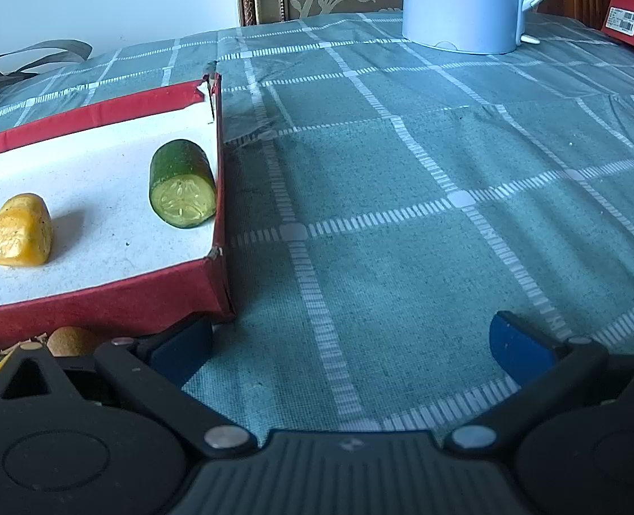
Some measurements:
[INFO] measured depth of the spot at 361,117: 0.296 m.
[INFO] measured depth of the spot at 110,191: 0.238 m.
[INFO] measured depth of the spot at 160,497: 0.046 m.
